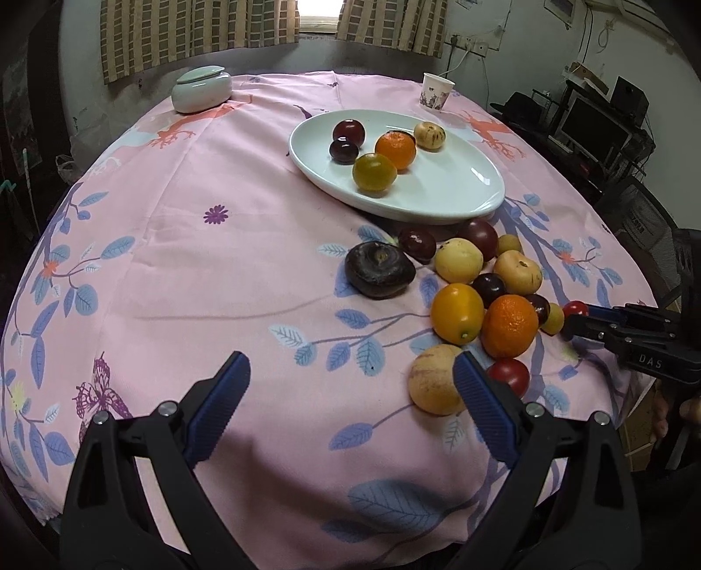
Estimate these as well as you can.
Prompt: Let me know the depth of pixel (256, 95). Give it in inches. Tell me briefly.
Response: Along the camera's viewing axis, pixel (256, 95) is 17.2 inches out.

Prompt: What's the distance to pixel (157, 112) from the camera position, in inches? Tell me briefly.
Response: The camera is separated from pixel (157, 112) by 15.8 inches.

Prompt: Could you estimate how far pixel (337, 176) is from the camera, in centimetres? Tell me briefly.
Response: The distance from the camera to pixel (337, 176) is 27.0 centimetres.

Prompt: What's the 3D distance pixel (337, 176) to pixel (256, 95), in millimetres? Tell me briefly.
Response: A string stretched from pixel (337, 176) to pixel (256, 95) would measure 362 millimetres.

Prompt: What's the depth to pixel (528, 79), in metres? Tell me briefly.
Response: Pixel (528, 79) lies at roughly 0.950 metres from the camera.

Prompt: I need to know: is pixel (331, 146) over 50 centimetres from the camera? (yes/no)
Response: no

